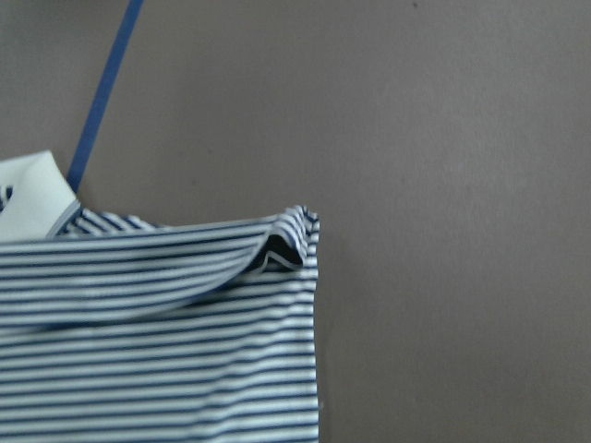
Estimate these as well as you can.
Depth estimate for point (438, 211), please.
9 inches
What is the direct line distance between point (244, 221) and point (101, 179)?
4 inches
Camera-to-point (101, 179) range?
10 inches
Nearer to camera: point (345, 271), or point (378, 69)?
point (345, 271)
how far away is point (133, 159) from the camera in this shot
10 inches
From where this photo was taken, how far away is point (244, 221)?
9 inches
Could you estimate how far point (507, 68) is from the camera?
10 inches
